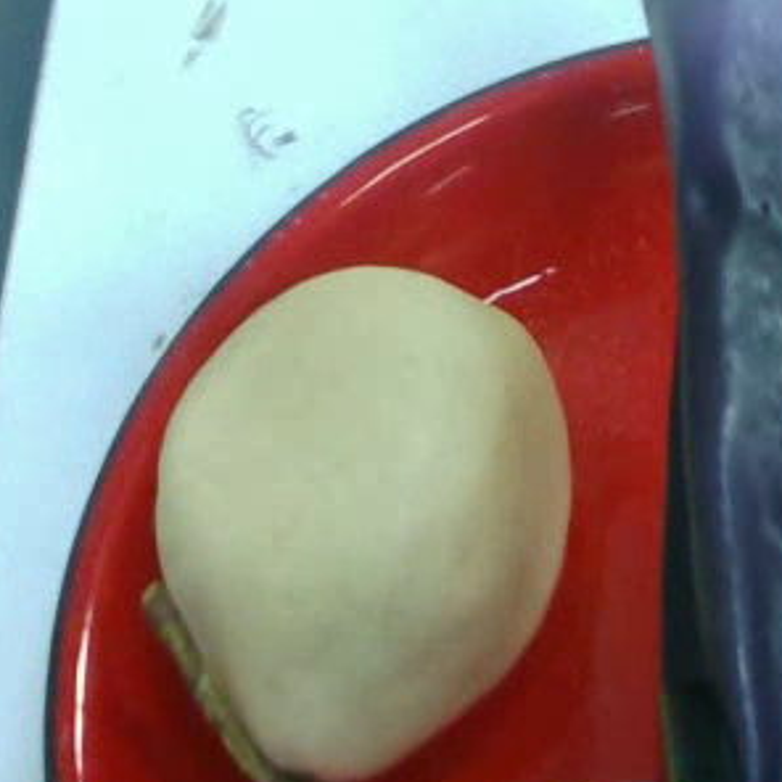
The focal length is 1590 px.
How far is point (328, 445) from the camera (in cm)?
25.9
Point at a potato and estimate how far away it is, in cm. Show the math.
Location: (365, 490)
Endpoints: (168, 628), (559, 397)
Apparent size = sqrt((559 - 168)^2 + (628 - 397)^2) = 454 px
True size: about 7.9 cm
Depth = focal length * true size / apparent size = 1590 * 7.9 / 454 = 27.7 cm
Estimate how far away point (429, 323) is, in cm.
26.7
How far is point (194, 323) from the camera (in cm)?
30.3
